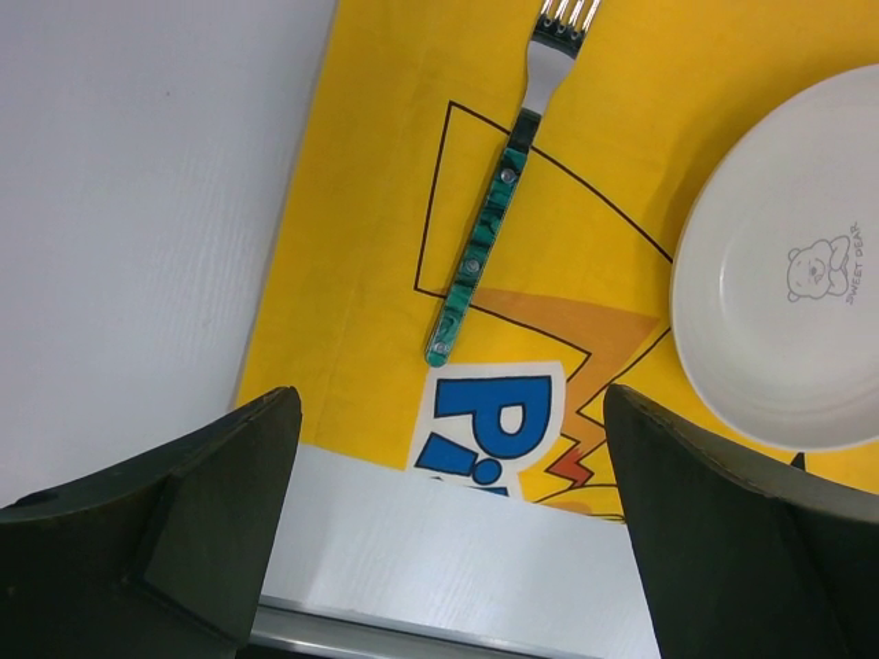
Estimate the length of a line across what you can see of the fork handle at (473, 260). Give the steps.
Actual size ≈ 13.4 cm
Edge pixels: (431, 366), (532, 113)
Size in the image = √((532 - 431)² + (366 - 113)²) = 272 px
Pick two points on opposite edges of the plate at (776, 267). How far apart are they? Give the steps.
Actual size ≈ 17.6 cm
Edge pixels: (775, 110), (775, 445)
Size in the image = 445 - 110 = 335 px
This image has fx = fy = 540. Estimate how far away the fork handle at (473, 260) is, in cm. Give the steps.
Depth = focal length · actual size / size in the image = 540 · 13.4 / 272 = 26.6 cm
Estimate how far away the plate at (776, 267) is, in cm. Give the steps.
Depth = focal length · actual size / size in the image = 540 · 17.6 / 335 = 28.4 cm
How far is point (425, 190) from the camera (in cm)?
26.1
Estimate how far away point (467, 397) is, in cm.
29.7
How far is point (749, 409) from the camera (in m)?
0.300
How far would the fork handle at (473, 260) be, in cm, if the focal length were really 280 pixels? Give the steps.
Depth = focal length · actual size / size in the image = 280 · 13.4 / 272 = 13.8 cm
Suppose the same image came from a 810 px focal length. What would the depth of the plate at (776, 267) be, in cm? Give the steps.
Depth = focal length · actual size / size in the image = 810 · 17.6 / 335 = 42.6 cm
